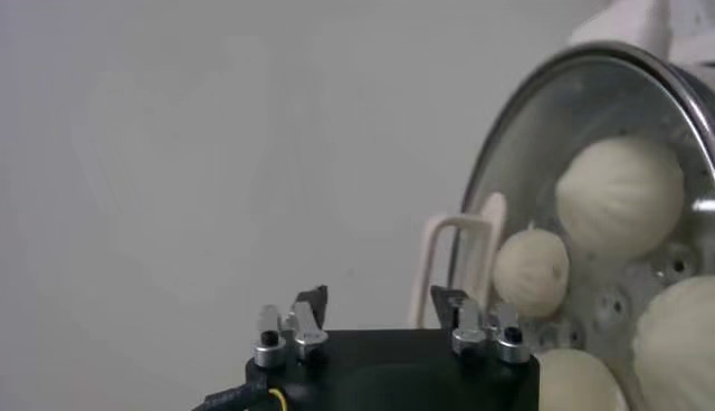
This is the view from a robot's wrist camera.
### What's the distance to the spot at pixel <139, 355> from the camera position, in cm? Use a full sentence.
The depth of the spot at pixel <139, 355> is 55.0 cm.

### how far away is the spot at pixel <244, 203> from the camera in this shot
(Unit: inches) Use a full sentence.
From where the picture was taken, the spot at pixel <244, 203> is about 21.2 in away.

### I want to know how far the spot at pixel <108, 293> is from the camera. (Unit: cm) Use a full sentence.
The camera sees the spot at pixel <108, 293> at a depth of 54.4 cm.

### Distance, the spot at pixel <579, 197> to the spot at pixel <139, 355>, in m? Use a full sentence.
The actual distance between the spot at pixel <579, 197> and the spot at pixel <139, 355> is close to 0.617 m.

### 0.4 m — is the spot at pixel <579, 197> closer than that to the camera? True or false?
true

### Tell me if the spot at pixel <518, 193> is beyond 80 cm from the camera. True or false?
false

